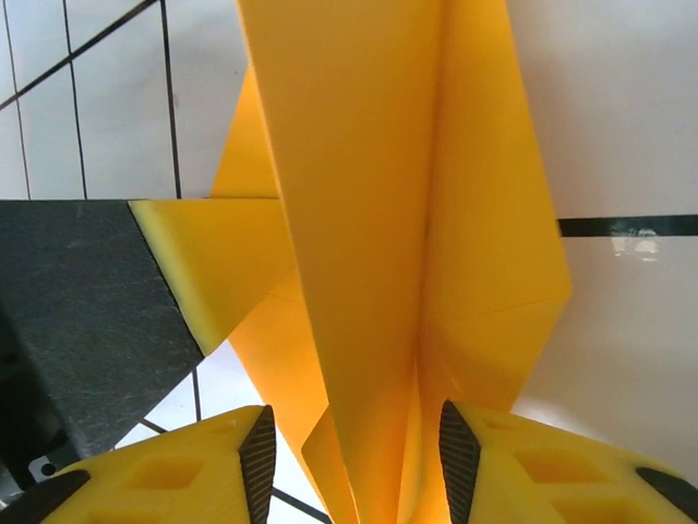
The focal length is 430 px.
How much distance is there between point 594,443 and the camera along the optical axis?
70mm

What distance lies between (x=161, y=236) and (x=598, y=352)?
0.095 meters

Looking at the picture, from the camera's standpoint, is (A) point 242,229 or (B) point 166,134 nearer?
(A) point 242,229

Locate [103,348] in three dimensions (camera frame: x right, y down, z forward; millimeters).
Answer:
(-50, 17, 87)

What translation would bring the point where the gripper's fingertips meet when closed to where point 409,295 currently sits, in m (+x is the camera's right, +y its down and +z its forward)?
(0.013, -0.028, 0.011)

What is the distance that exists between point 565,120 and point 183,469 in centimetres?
9.9

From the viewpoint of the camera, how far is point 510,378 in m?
0.101

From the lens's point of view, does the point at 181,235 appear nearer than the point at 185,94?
Yes

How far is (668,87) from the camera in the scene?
0.079m

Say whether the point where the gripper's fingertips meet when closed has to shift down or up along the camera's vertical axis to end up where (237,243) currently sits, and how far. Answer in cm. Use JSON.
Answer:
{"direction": "up", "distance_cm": 4.0}

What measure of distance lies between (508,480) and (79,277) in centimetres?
8.5

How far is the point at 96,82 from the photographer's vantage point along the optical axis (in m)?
0.222

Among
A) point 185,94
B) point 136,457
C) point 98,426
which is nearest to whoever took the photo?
point 136,457

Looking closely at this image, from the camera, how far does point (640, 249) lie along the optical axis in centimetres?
8.5

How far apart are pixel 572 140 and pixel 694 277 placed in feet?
0.115

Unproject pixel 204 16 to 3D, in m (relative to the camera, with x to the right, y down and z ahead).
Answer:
(-0.054, -0.094, 0.160)

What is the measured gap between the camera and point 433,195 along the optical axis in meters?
0.103

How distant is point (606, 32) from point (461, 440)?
8.4 centimetres

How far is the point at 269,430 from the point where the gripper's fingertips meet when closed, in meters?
0.019

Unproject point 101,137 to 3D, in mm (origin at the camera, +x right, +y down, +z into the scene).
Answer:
(-130, -68, 225)

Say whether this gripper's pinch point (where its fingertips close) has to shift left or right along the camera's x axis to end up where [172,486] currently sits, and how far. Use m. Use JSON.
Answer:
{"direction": "left", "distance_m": 0.032}

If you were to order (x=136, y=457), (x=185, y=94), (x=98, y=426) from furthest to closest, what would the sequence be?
(x=185, y=94)
(x=98, y=426)
(x=136, y=457)

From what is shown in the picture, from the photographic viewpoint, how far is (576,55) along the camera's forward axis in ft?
0.287

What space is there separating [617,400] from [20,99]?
382 millimetres

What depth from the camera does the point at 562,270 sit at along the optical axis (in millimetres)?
92

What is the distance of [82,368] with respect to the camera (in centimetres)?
8.7
